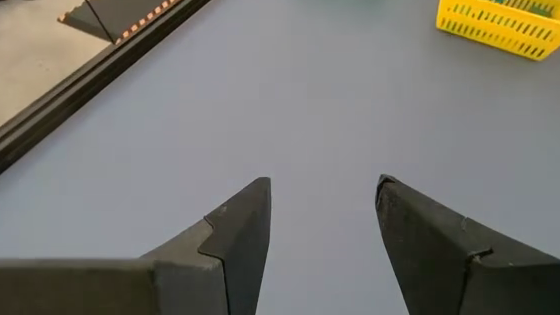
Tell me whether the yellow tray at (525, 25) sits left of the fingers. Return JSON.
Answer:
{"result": false}
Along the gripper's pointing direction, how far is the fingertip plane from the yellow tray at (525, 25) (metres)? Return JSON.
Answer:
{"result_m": 0.272}
